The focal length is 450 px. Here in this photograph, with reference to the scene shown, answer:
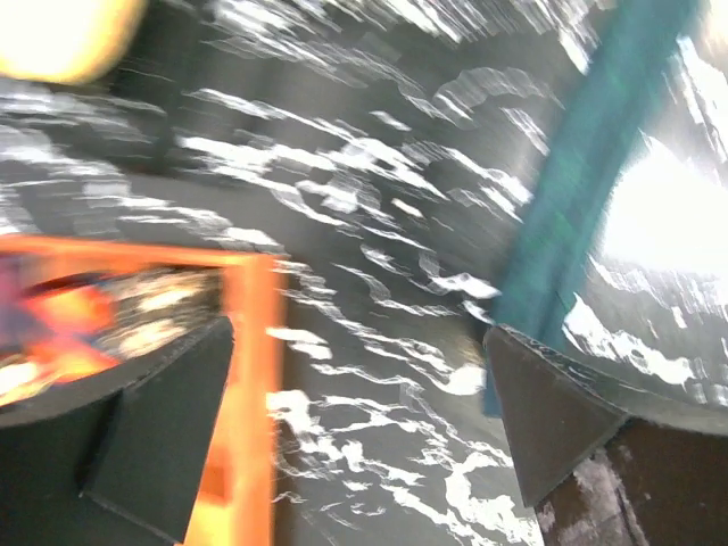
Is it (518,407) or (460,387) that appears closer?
(518,407)

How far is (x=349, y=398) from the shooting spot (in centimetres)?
32.3

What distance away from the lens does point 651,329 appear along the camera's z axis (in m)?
0.264

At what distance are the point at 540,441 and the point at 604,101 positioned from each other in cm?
23.4

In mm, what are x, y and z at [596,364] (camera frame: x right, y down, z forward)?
(144, 54, 274)

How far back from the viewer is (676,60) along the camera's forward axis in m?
0.250

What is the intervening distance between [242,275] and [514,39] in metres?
0.227

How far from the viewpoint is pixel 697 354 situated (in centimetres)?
25.8

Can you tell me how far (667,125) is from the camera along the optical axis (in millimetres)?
253

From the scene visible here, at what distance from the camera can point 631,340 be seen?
0.268 metres

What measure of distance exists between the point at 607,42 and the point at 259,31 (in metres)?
0.232

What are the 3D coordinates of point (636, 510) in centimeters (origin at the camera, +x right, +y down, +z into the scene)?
(4.5, 3.9, 7.3)

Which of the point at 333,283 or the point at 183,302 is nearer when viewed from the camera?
the point at 183,302

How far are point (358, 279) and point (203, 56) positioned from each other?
209 millimetres

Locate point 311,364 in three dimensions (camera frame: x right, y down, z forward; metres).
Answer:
(-0.041, 0.065, 0.330)

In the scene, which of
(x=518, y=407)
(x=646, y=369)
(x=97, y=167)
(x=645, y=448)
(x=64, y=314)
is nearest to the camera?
(x=645, y=448)

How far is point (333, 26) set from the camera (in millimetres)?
305

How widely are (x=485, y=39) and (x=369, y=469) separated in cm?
30.3

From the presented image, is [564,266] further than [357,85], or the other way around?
[357,85]

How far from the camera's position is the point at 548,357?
0.370 ft

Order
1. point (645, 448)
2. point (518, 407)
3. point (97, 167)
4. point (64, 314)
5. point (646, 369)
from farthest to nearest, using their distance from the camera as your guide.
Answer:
point (97, 167)
point (64, 314)
point (646, 369)
point (518, 407)
point (645, 448)

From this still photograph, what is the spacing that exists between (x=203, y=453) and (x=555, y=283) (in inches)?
9.12

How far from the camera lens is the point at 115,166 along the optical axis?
0.367 meters
